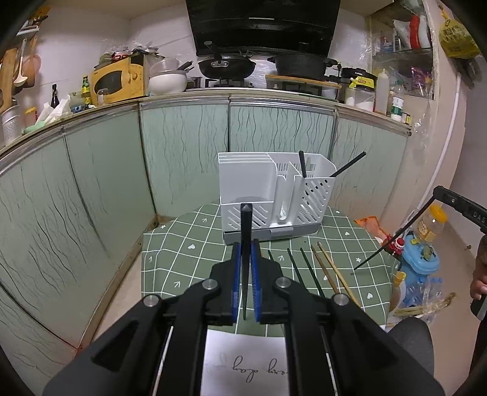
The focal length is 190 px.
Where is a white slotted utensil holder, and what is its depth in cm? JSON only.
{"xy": [289, 204], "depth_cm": 37.7}
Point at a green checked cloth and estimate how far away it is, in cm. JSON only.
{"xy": [180, 252], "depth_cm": 37.7}
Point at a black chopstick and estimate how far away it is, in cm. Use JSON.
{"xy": [320, 290], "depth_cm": 30.8}
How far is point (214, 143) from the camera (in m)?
0.79
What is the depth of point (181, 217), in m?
0.48
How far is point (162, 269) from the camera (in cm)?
33.5
